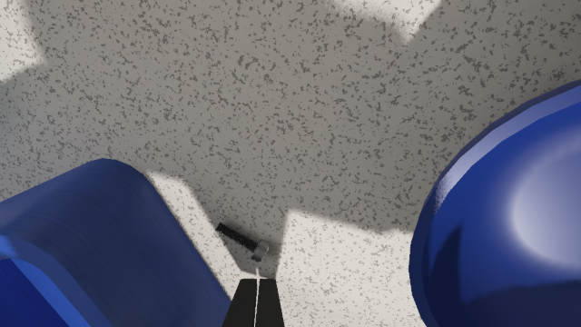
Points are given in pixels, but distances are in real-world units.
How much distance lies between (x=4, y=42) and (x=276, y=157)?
3.67 inches

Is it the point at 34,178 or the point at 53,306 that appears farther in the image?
the point at 53,306

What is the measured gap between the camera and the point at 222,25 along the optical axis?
0.116 metres

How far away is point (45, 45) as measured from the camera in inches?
5.17

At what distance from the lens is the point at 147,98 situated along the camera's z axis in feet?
0.433

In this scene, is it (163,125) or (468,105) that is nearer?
(468,105)

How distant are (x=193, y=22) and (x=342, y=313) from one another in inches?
4.38

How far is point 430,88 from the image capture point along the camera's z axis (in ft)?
0.366

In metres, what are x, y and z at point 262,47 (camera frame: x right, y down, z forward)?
(-0.008, -0.032, 0.116)

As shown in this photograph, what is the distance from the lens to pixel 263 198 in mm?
140

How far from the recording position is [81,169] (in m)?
0.142

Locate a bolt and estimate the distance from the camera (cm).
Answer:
[246,242], 14.4 cm

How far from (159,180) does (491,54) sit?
0.355 feet

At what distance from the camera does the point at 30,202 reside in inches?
5.05

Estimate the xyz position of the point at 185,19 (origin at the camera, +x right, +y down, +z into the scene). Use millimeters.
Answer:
(-29, -40, 118)

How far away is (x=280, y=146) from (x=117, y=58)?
0.183 feet

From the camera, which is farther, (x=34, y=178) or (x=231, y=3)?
(x=34, y=178)

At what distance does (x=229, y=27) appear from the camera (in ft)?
0.380
